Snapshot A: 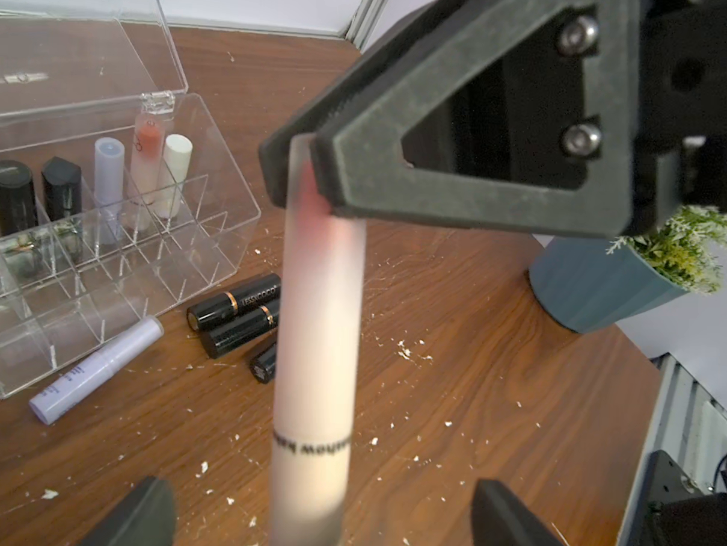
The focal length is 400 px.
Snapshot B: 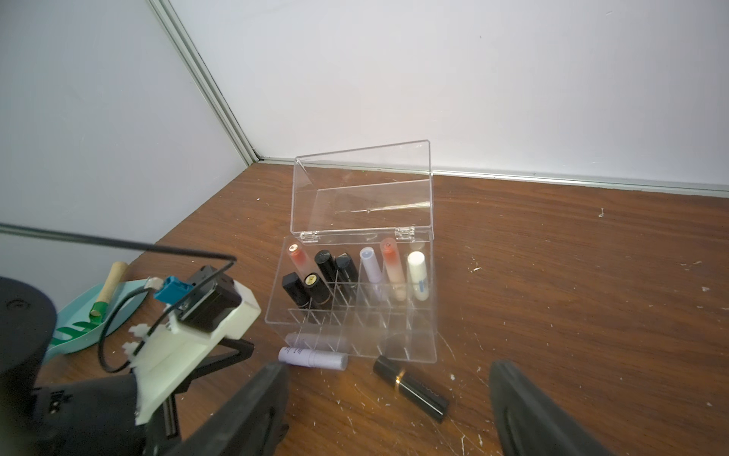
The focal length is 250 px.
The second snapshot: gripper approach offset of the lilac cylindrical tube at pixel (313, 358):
13.9 centimeters
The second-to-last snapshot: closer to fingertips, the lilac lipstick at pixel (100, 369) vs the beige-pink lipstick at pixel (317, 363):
The beige-pink lipstick
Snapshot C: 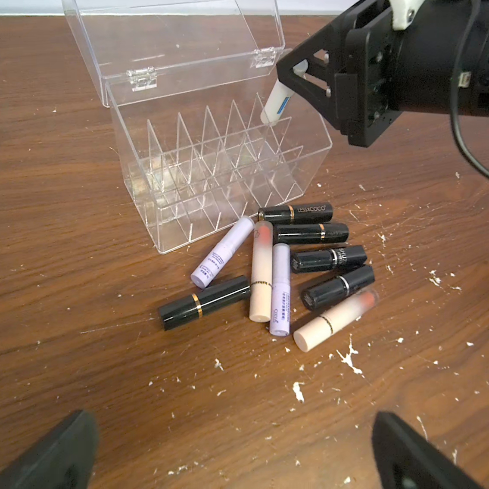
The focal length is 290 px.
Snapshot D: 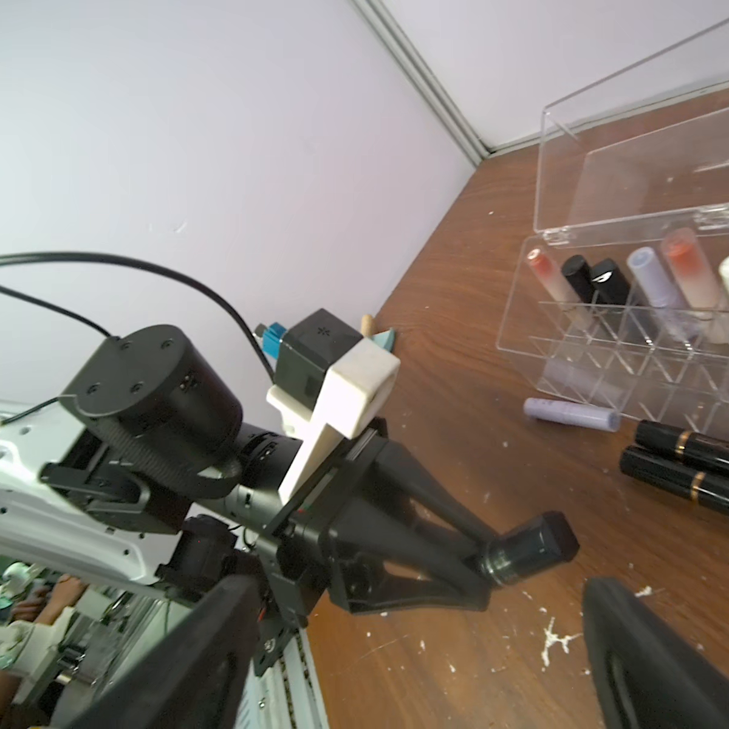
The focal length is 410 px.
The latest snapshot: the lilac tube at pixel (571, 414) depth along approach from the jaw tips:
22.7 centimeters
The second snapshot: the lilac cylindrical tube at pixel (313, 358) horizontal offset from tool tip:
Left: 7.3 centimeters
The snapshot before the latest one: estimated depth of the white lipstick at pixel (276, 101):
27.9 centimeters
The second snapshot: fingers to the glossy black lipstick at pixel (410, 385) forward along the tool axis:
10.1 centimeters
